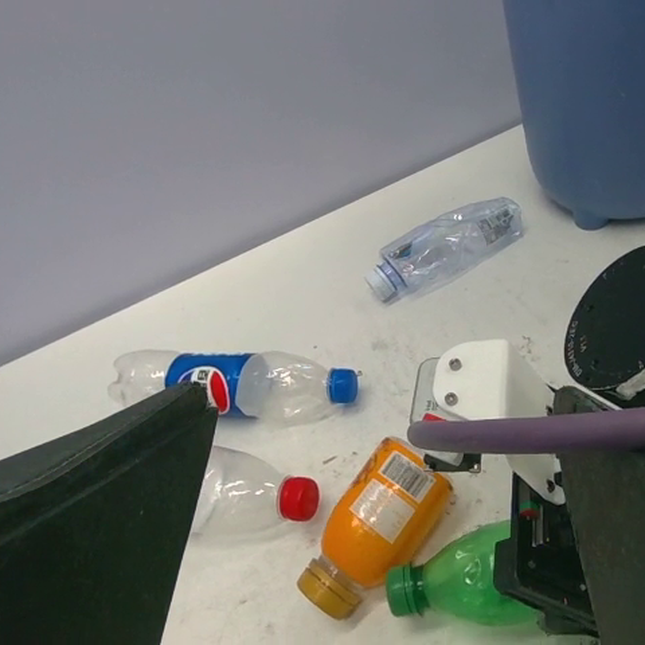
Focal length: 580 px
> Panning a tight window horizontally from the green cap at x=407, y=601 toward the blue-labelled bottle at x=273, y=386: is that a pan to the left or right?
left
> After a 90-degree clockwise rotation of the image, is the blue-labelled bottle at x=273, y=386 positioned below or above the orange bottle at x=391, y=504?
above
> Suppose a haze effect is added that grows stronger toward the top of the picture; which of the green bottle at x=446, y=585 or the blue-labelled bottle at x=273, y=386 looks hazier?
the blue-labelled bottle
